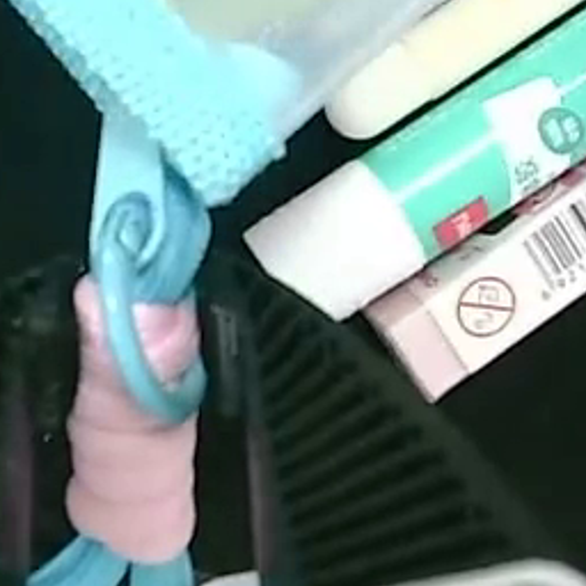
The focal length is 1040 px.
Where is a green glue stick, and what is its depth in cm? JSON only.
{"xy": [397, 207], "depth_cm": 16.3}
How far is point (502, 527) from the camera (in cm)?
8.7
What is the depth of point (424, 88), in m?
0.167
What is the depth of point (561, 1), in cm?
16.6
